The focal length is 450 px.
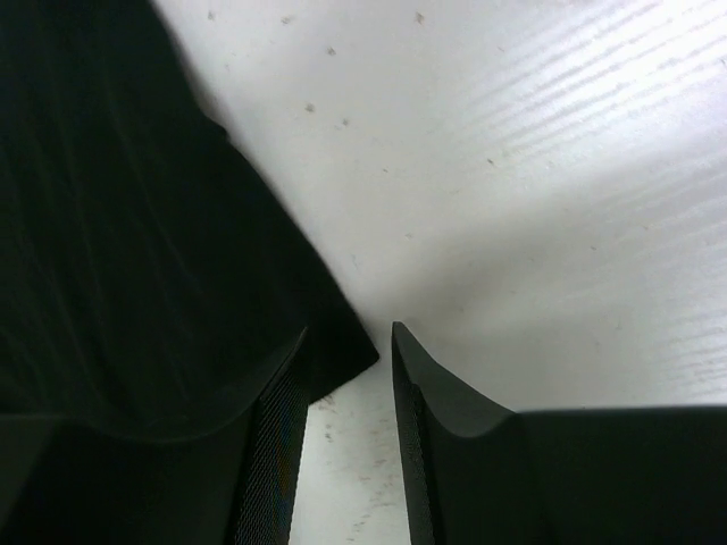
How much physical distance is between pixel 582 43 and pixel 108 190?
201 mm

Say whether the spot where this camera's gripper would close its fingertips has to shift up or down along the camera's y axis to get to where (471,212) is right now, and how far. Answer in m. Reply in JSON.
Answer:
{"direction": "up", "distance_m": 0.039}

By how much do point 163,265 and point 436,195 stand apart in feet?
0.433

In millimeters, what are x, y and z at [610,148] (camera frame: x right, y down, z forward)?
(64, -33, 115)

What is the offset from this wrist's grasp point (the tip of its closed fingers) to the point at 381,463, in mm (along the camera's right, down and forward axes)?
(11, 54, 25)

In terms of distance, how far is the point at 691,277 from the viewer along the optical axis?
11.3cm

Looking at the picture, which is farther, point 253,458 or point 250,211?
point 250,211

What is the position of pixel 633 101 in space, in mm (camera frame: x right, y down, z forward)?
(67, -44, 110)

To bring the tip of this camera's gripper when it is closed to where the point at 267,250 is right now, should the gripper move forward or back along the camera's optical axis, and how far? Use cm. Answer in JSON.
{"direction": "forward", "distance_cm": 2.4}

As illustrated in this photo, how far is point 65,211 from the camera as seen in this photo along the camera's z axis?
231 mm

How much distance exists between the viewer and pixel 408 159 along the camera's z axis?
141mm

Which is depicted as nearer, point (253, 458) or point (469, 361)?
point (253, 458)

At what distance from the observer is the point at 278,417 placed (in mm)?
101

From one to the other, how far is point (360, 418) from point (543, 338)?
0.253 ft

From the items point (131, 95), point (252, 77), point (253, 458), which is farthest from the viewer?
point (131, 95)

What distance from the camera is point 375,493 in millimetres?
179

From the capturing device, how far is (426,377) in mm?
97

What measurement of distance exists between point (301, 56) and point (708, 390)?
0.515 feet

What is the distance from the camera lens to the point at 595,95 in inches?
4.48

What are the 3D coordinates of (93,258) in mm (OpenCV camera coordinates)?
(-138, -9, 225)

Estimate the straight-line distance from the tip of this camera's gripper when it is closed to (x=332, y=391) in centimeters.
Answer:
3.8

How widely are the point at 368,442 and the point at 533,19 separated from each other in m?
0.151

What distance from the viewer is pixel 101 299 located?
231 millimetres

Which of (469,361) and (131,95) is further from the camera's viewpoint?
(131,95)

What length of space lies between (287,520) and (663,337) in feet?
0.359

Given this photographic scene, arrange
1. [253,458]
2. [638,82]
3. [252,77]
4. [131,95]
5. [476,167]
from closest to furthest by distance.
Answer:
[253,458] → [638,82] → [476,167] → [252,77] → [131,95]

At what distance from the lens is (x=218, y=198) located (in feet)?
0.582
